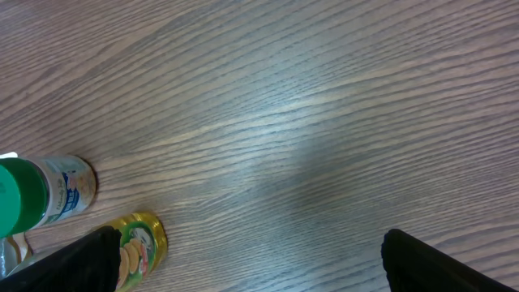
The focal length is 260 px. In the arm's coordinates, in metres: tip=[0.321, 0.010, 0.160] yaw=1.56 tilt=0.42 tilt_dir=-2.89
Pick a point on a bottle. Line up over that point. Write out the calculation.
Bottle: pixel (47, 183)
Going straight down, the gripper lands at: (277, 176)
Error right in the picture ≈ -0.199 m
Error up in the picture ≈ -0.003 m
Picture right, in the arm's axes = (cos(yaw), sin(yaw)) = (cos(1.56), sin(1.56)) = (0.011, 1.000)
Picture up, in the arm's axes = (-sin(yaw), cos(yaw)) = (-1.000, 0.011)
Move = error right · picture right + error up · picture up = -0.199 · (0.011, 1.000) + (-0.003) · (-1.000, 0.011) = (0.001, -0.199) m
New position = tip + move = (0.321, 0.010) + (0.001, -0.199) = (0.322, -0.189) m
Length of the move = √(0.001² + (-0.199)²) = 0.199 m
Lined up before the move (within 0.02 m)? 0.199 ≥ 0.02, so no
